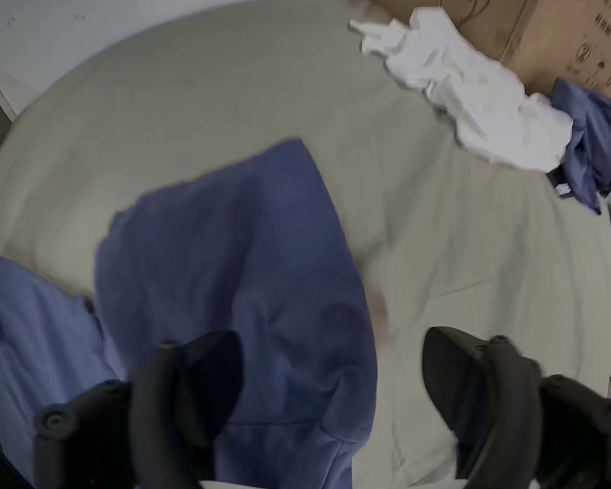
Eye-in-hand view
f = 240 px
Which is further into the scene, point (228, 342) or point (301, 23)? point (301, 23)
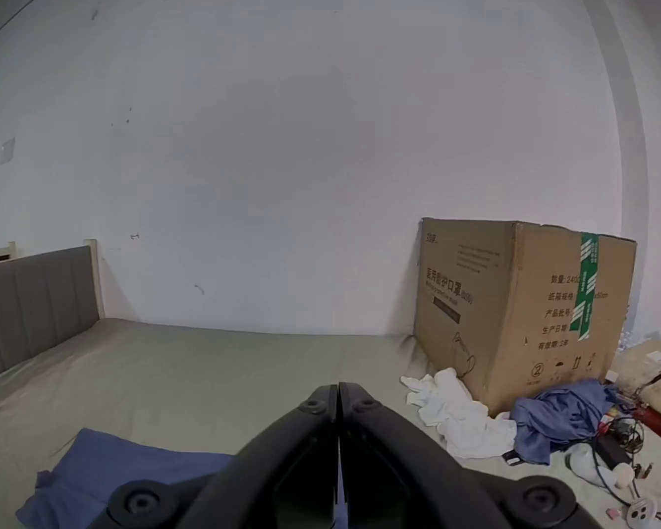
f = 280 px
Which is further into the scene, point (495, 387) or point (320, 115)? point (320, 115)
